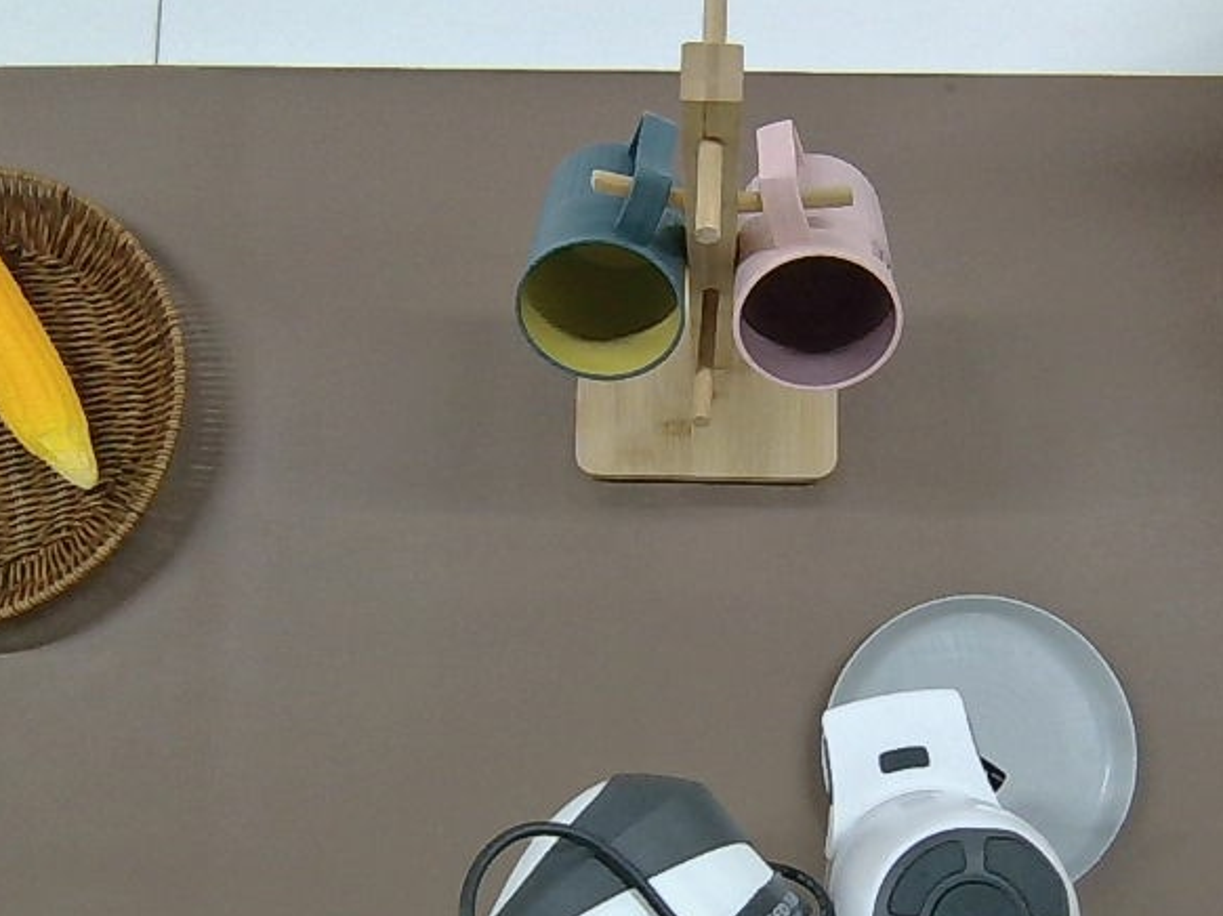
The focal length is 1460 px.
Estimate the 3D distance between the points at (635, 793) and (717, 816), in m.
0.034
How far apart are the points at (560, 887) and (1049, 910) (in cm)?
17.0
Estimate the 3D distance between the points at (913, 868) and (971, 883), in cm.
2.0
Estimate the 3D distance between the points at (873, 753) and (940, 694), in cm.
4.1
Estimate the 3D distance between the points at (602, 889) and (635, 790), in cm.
4.3
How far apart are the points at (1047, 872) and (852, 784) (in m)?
0.148
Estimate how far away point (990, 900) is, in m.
0.490
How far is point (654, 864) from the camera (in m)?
0.525
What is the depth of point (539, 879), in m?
0.518
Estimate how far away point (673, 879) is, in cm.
52.5
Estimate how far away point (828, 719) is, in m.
0.650
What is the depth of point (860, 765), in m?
0.640
